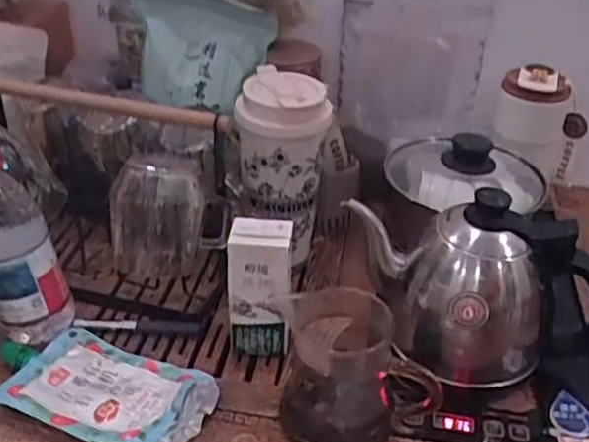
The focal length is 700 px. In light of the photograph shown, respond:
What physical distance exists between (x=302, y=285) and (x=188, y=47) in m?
0.26

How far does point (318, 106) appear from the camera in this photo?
0.59 meters

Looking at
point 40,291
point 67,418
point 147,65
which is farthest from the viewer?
point 147,65

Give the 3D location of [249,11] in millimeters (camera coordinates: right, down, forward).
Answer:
(-41, -192, 644)

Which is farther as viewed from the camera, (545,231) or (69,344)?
(69,344)

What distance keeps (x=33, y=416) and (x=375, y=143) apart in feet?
1.67

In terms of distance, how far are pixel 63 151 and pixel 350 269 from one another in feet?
1.03

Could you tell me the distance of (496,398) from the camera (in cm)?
58.4

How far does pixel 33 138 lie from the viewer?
0.70 m

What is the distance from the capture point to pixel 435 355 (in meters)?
0.60

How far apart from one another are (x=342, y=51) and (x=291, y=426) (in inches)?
15.32

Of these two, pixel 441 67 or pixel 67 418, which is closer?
pixel 67 418

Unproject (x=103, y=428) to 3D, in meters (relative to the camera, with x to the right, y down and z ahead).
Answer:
(-0.140, 0.152, 0.518)

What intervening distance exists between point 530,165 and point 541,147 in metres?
0.04

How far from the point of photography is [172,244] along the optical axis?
0.60 meters

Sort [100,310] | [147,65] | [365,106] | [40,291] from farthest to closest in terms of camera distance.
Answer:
[365,106] > [147,65] > [100,310] > [40,291]

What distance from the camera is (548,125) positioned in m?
0.79

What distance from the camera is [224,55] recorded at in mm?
666

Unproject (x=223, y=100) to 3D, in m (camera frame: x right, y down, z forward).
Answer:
(-0.069, -0.116, 0.677)

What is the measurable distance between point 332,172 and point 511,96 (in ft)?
0.69

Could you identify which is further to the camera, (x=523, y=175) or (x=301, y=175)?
(x=523, y=175)

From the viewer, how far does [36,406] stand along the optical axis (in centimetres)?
53.0

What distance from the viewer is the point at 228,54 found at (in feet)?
2.18
